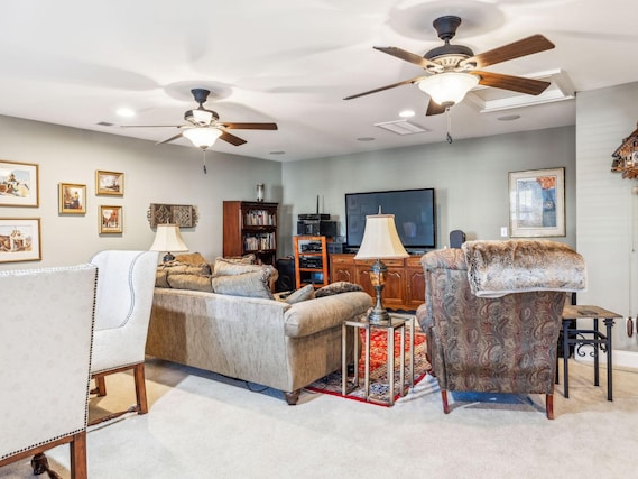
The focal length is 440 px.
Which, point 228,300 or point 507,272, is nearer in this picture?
point 507,272

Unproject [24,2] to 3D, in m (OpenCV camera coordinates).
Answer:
(-1.47, -1.18, 2.24)

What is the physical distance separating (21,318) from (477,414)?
2405 millimetres

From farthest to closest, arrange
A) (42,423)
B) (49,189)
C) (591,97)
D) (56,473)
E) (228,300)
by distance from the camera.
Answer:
(49,189) → (591,97) → (228,300) → (56,473) → (42,423)

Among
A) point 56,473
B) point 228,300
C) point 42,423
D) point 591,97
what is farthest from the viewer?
point 591,97

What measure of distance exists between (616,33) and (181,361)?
372cm

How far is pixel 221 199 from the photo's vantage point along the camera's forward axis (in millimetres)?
6562

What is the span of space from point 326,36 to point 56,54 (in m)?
1.76

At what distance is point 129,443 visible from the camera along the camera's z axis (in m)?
2.40

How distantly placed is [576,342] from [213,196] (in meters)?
5.02

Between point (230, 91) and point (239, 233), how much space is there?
300cm

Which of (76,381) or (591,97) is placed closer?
(76,381)

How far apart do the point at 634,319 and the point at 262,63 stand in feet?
11.6

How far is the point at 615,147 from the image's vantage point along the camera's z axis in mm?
3553

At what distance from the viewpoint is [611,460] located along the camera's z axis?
2.08m

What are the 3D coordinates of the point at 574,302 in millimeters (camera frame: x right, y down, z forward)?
(2489, 610, 4199)

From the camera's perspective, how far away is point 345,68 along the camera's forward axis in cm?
318

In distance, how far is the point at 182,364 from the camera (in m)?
3.51

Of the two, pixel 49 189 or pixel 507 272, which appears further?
pixel 49 189

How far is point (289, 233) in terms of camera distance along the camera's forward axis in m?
7.59

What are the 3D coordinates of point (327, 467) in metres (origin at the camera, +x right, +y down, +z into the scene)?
(0.04, 1.09, 2.10)

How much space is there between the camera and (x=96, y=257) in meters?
3.09

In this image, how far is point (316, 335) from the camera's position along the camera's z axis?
2.99 m
